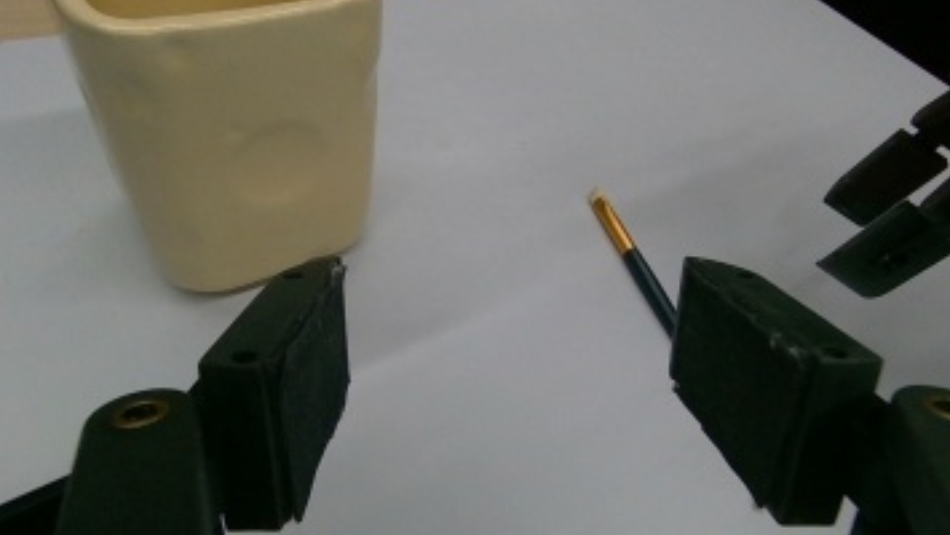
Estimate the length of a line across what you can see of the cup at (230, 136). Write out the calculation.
Physical size ≈ 8.0 cm
Edge pixels: (103, 136), (373, 136)
Size in pixels = 373 - 103 = 270 px
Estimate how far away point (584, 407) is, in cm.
22.5
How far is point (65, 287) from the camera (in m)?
0.214
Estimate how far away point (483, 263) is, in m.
0.258
